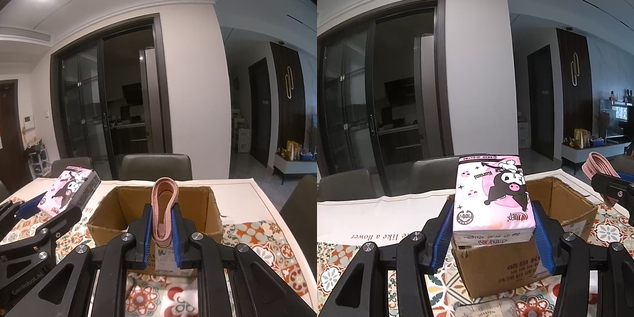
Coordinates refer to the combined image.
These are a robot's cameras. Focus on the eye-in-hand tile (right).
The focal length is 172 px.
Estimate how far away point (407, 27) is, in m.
1.41
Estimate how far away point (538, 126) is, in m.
3.36
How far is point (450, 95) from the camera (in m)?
1.29
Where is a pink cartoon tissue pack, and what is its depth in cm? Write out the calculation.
Location: (491, 194)
Edge pixels: (454, 201), (529, 197)
Size in the image = √((529 - 454)² + (201 - 197)²) = 75 px
Real size ≈ 4.8 cm
Distance from the camera = focal length × real size / size in the image = 172 × 4.8 / 75 = 11.0 cm
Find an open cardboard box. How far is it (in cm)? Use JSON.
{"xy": [567, 208], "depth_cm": 31.9}
